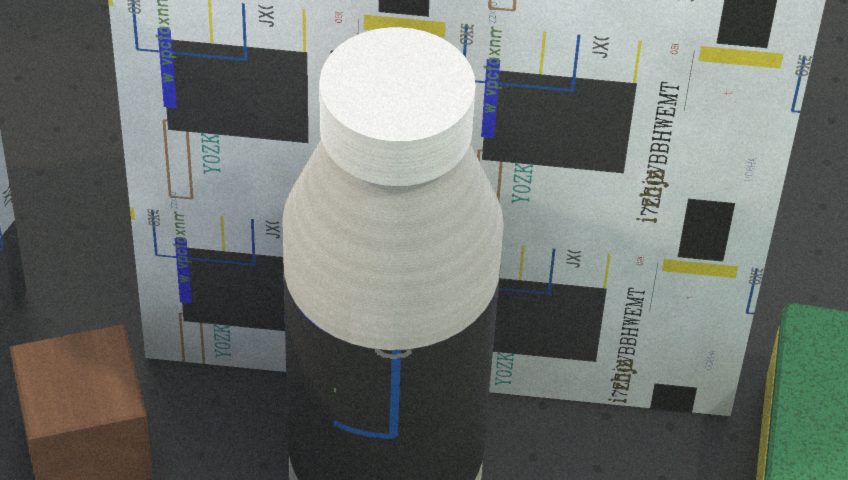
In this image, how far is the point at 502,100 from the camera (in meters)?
0.49

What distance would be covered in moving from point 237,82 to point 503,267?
0.263 feet

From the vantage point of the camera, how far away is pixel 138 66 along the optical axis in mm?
493

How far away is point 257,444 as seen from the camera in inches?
22.04

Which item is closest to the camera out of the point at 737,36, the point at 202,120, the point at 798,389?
the point at 737,36

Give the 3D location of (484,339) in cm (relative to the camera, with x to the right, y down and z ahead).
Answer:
(1.3, 2.1, 49.4)

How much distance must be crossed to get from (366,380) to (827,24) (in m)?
0.23

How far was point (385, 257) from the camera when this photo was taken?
461mm

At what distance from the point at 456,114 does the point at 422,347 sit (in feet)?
0.19

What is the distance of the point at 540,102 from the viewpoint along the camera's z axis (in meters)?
0.49

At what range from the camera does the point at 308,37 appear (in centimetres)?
48.1

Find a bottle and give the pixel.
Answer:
(391, 270)

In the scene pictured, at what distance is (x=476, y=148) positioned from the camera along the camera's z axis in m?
0.50

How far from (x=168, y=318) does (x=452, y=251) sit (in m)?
0.12

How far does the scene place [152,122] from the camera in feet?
1.66

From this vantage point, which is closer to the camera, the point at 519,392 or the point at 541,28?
the point at 541,28

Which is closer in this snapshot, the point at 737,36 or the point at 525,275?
the point at 737,36

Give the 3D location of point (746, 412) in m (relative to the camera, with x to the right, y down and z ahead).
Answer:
(0.079, 0.042, 0.570)
